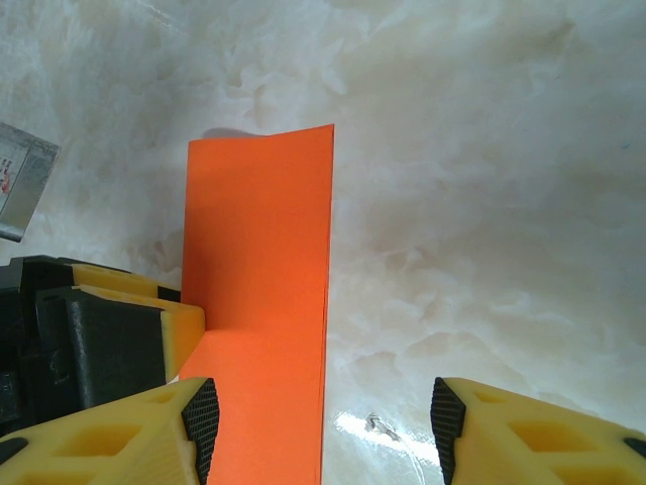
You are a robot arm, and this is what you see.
Is the separation between the spot at (x=121, y=186) and the camera under 66 cm? Yes or no?
yes

Does the spot at (x=307, y=269) lie beyond 40 cm of the camera? Yes or no?
no

Which is at less depth: the spot at (x=213, y=225) or the spot at (x=338, y=63)?
the spot at (x=338, y=63)

How far does the sheet at (x=258, y=283) lie from the point of view of this shot (centimeters)?
20.3 cm

